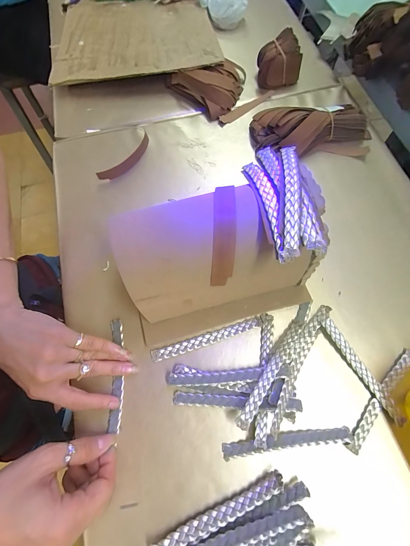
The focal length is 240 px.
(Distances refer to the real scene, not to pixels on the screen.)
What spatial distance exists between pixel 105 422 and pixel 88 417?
0.063 feet

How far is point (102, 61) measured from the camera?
1.400ft

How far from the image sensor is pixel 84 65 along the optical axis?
1.381 ft

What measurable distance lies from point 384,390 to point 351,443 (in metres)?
0.07

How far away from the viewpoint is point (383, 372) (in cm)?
27.3

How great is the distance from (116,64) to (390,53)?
0.43 m

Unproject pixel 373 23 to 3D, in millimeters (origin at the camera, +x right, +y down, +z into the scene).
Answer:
(258, -382, 363)

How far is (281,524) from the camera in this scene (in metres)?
0.22

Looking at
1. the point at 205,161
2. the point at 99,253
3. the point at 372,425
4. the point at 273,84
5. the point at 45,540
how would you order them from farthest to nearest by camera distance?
1. the point at 273,84
2. the point at 205,161
3. the point at 99,253
4. the point at 372,425
5. the point at 45,540

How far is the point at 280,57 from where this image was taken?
388 mm

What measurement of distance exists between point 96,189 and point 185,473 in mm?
385

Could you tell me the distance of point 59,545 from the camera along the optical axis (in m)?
0.18

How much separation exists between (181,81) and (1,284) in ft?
1.34

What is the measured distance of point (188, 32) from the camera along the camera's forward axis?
1.436ft

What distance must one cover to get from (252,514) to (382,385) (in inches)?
7.49

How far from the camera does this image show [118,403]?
25.7 centimetres

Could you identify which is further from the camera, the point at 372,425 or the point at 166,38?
the point at 166,38

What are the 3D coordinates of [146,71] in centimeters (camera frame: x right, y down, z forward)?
(-10.1, -34.9, 40.9)

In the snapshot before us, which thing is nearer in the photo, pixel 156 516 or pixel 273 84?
pixel 156 516

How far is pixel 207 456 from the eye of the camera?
0.817ft

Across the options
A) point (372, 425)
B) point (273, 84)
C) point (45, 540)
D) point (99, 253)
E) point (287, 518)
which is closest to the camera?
point (45, 540)

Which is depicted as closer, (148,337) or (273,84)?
(148,337)

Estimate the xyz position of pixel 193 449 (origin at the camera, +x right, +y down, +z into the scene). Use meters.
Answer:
(-0.012, 0.187, 0.251)
